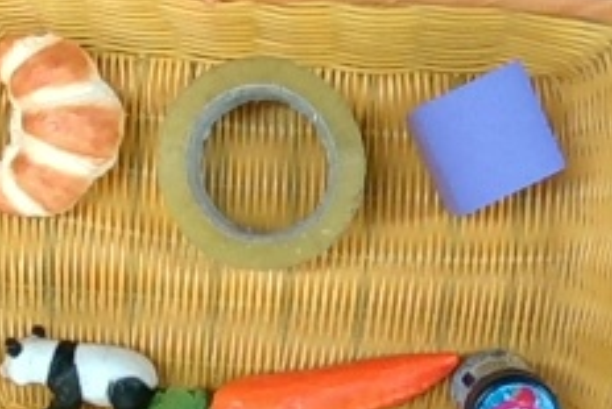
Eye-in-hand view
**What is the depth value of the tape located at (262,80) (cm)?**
53.5

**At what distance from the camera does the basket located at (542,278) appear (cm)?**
58.9

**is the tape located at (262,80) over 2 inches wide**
yes

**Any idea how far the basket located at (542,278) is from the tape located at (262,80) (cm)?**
19.6

